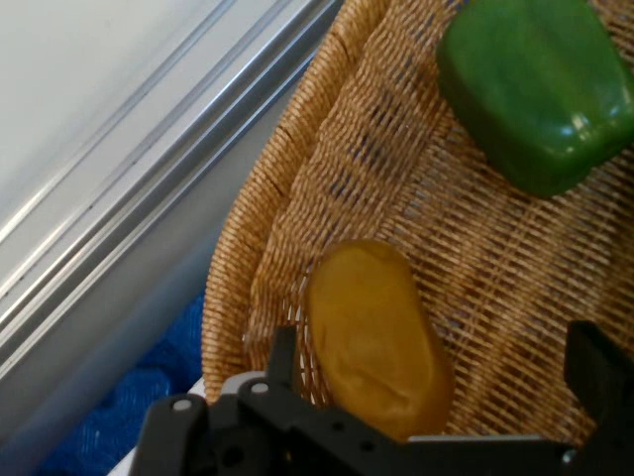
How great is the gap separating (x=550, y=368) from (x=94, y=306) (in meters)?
0.319

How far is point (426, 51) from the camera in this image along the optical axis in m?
0.302

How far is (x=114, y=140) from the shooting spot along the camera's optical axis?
1.241ft

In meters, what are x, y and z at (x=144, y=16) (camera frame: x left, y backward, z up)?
(0.110, -0.385, 0.141)

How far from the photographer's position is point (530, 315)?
0.275 m

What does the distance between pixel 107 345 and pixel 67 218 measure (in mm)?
172

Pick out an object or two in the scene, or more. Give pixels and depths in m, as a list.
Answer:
- brownish-yellow potato (375,338): 0.232 m

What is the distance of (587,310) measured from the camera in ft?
0.880

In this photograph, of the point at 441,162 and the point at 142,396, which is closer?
the point at 441,162

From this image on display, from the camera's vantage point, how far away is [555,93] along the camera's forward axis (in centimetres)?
23.3

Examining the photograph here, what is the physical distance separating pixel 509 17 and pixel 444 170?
82mm

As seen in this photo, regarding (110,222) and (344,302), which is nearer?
(344,302)

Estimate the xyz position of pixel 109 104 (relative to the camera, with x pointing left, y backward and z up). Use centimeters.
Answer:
(13.3, -38.7, 8.5)

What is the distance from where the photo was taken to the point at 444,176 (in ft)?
0.984

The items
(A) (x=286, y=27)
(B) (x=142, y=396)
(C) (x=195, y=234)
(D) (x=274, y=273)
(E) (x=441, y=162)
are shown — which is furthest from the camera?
(B) (x=142, y=396)

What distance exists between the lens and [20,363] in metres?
0.410

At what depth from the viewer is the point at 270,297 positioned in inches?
10.74

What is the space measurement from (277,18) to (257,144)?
0.093 metres
